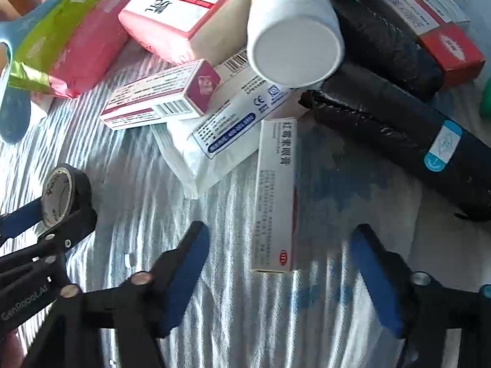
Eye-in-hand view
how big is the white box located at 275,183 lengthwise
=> 7.1 centimeters
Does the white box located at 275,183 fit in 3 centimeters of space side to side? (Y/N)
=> Y
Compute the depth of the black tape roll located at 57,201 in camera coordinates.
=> 14.7 centimeters
